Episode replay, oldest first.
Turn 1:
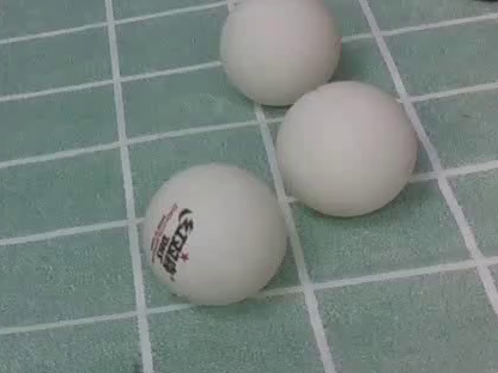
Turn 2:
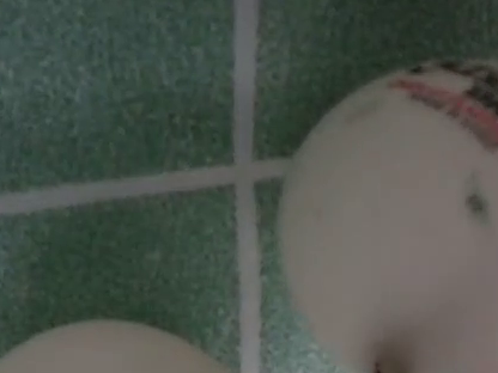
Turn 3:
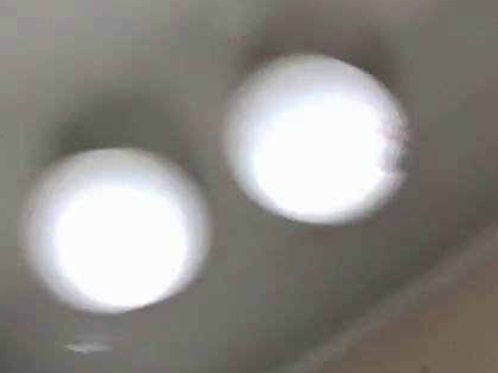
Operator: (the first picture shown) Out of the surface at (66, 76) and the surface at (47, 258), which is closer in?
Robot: Looks like the surface at (47, 258).
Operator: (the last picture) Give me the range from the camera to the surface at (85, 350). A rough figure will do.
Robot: I'd estimate 27 cm.
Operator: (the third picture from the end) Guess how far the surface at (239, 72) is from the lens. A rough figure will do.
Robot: The surface at (239, 72) sits about 38 cm away.
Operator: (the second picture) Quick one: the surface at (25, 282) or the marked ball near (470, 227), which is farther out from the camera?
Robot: the surface at (25, 282)
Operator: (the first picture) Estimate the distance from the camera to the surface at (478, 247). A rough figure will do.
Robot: I'd say 33 cm.
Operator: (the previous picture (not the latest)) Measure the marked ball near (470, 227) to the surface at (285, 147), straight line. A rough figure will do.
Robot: Around 3 cm.
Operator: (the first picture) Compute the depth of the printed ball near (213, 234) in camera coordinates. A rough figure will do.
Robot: Looks like 30 cm.
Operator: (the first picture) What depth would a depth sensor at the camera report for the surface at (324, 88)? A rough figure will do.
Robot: Roughly 33 cm from the viewpoint.
